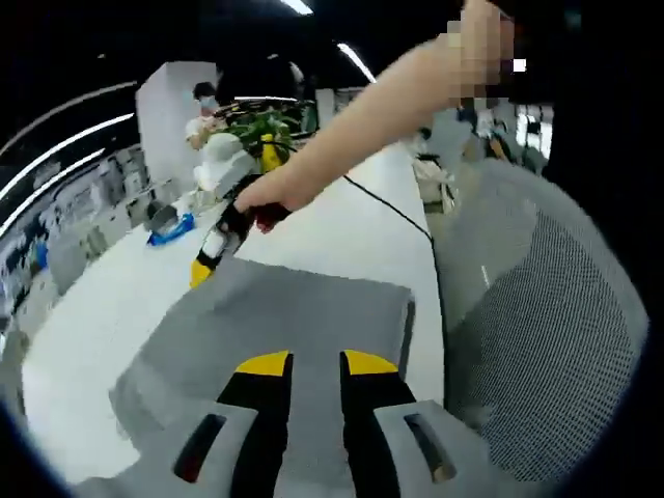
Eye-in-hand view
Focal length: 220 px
Looking at this photo, is the grey towel @ (280, 322) farther from the camera than the potted plant @ (265, 130)?
(1) Yes
(2) No
2

How far back from the lens is the spot at (224, 135)?
(1) 22.4 cm
(2) 10.9 cm
(3) 15.7 cm
1

Does the spot at (231, 343) lie beyond 20 cm of the camera?
(1) No
(2) Yes
2

Depth of the spot at (296, 82) minus depth of the spot at (436, 346)?
(1) 357.8 cm
(2) 132.4 cm
(3) 217.6 cm
2

Any idea how far the grey towel @ (280, 322) is from the potted plant @ (265, 130)?
(1) 343.4 cm
(2) 193.2 cm
(3) 108.7 cm
(4) 61.1 cm
4

Need depth of the spot at (174, 394) from the camera.
(1) 6.3 cm
(2) 30.4 cm
(3) 18.0 cm
(4) 10.7 cm
3

What's the distance from my viewpoint to the spot at (323, 421)?
(1) 15.9 cm
(2) 57.3 cm
(3) 30.2 cm
1

Let me check the distance from the spot at (161, 144) to the spot at (224, 135).
(1) 1009.7 cm
(2) 596.3 cm
(3) 352.2 cm
(4) 1709.7 cm
3

